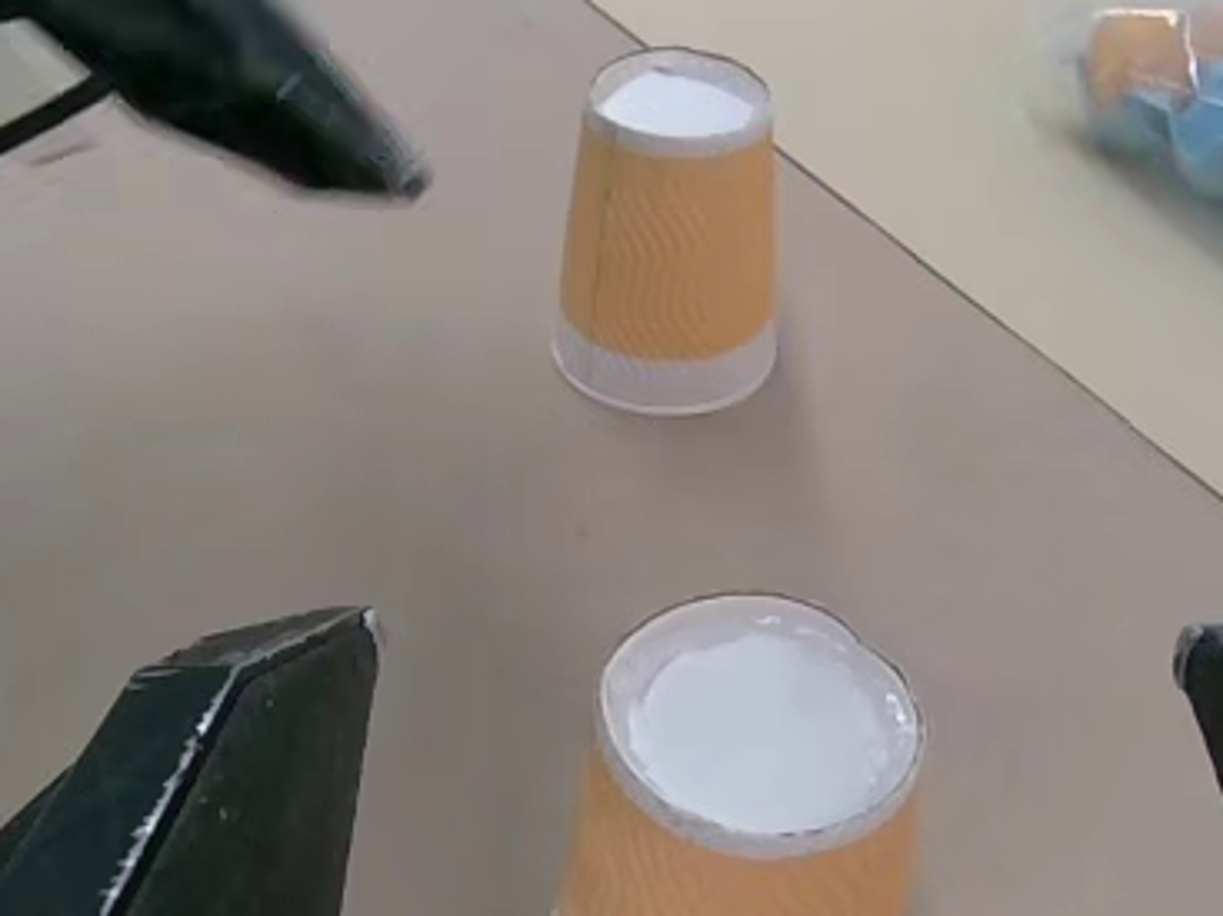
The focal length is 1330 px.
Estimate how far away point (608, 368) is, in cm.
39.3
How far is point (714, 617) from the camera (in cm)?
22.8
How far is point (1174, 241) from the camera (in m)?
0.496
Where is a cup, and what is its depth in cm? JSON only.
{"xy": [738, 881], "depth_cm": 20.6}
